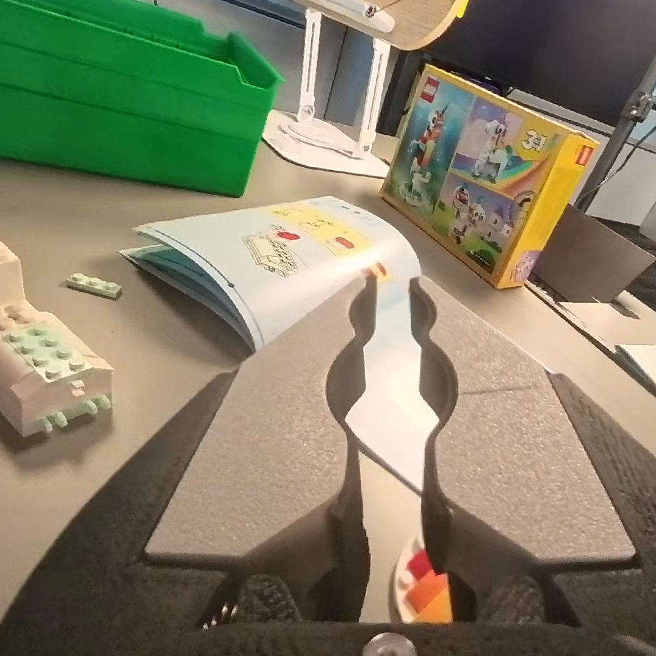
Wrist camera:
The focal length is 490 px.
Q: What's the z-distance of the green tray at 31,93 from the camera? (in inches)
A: 13.6
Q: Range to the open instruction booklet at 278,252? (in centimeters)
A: 30.0
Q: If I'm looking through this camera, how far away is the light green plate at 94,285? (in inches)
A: 10.8
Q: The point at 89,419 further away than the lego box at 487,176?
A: no
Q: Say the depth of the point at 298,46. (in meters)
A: 2.826
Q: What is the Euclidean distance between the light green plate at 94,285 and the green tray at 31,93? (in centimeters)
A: 16.3
